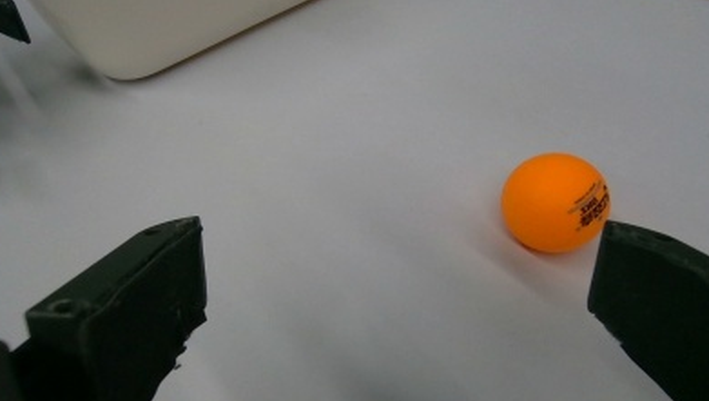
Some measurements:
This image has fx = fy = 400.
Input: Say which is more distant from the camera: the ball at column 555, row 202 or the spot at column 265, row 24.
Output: The spot at column 265, row 24 is the more distant one.
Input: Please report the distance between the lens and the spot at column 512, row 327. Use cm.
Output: I'd say 14.6 centimeters.
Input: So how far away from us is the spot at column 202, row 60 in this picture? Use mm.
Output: 296 millimeters.
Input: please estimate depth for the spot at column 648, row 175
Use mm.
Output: I'd estimate 184 millimeters.
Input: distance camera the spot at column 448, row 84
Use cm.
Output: 24.7 centimeters or so.
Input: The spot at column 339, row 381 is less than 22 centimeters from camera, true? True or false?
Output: true
